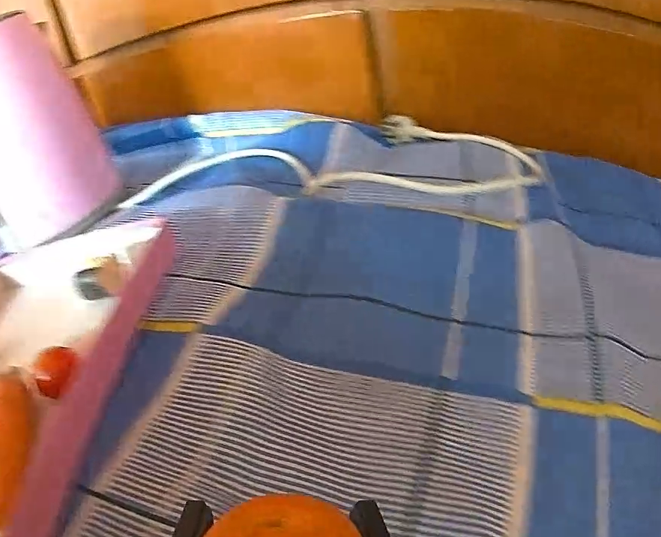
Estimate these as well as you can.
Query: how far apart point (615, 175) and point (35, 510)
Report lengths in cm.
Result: I get 49.2 cm.
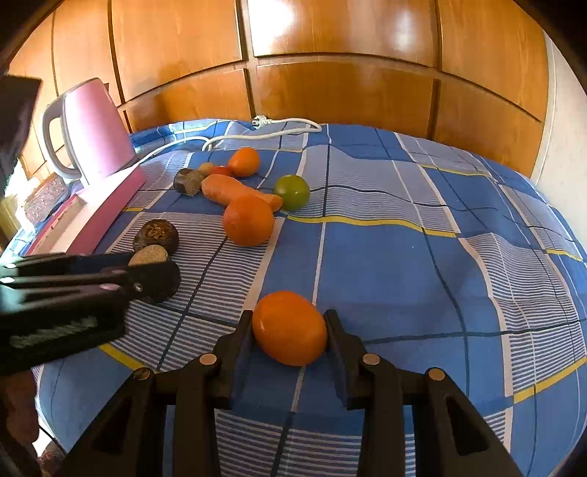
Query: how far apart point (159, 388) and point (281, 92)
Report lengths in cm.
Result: I get 49.6 cm.
